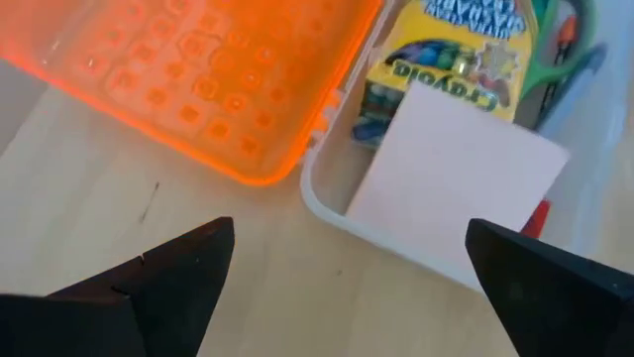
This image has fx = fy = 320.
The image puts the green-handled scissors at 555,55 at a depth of 7.9 in.
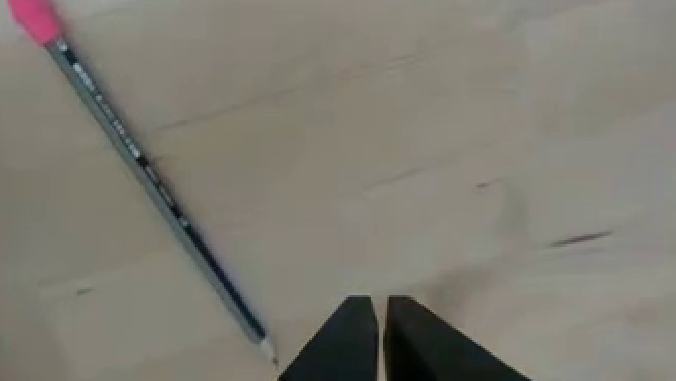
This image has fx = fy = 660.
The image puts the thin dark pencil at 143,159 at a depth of 9.9 in.
